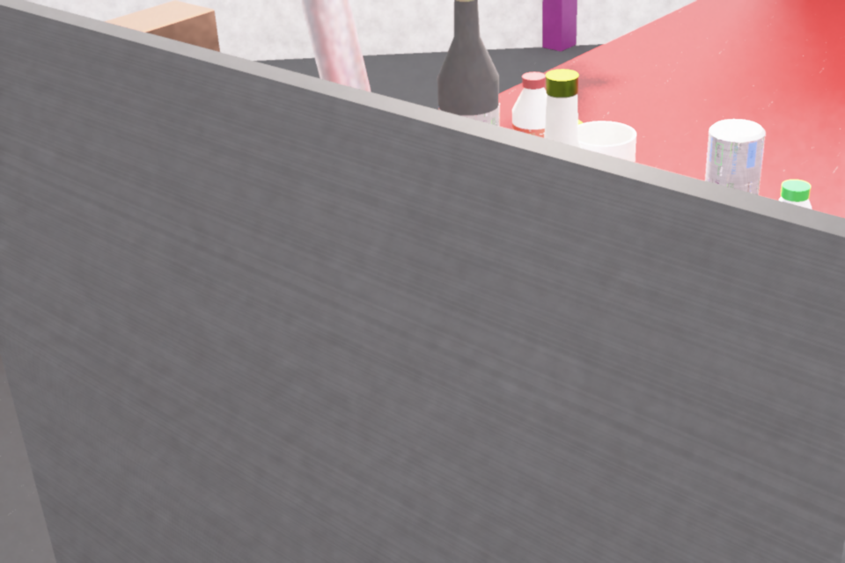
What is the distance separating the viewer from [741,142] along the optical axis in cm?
136.7

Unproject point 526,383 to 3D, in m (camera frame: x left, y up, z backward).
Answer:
(-0.068, -0.066, -0.743)

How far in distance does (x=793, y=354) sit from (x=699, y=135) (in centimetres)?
114.5

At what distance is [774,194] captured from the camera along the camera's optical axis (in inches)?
59.29

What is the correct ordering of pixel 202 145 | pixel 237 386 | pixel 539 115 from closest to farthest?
1. pixel 202 145
2. pixel 237 386
3. pixel 539 115

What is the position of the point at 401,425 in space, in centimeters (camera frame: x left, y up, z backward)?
(1.5, -10.7, -85.3)

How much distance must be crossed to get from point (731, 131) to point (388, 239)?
29.18 inches

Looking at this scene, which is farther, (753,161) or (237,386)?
(753,161)

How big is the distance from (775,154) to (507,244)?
103.1cm

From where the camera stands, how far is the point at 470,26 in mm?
1362

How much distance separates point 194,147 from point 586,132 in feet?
2.458

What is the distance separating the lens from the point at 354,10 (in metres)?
4.454

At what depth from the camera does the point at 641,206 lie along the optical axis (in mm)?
625

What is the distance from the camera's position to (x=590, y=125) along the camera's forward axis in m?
1.514

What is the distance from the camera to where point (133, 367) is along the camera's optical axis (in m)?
1.105

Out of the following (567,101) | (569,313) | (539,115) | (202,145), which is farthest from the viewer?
(539,115)

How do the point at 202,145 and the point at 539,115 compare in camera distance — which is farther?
the point at 539,115

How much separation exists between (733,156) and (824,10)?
0.993 meters

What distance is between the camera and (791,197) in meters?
1.238

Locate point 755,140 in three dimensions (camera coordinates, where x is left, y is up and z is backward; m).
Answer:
(-0.398, 0.169, -1.369)

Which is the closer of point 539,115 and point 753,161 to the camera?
point 753,161

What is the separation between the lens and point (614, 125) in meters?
1.510

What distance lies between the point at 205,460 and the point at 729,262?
63.1cm
